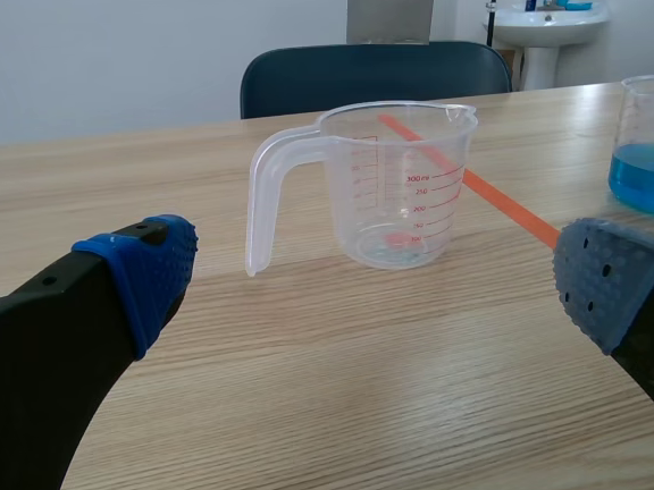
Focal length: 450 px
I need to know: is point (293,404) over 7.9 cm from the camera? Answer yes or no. yes
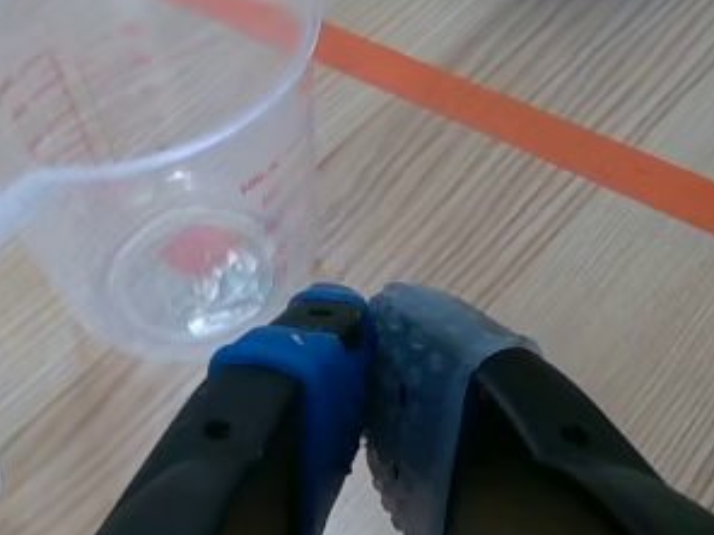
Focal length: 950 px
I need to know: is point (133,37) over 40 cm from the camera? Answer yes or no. no
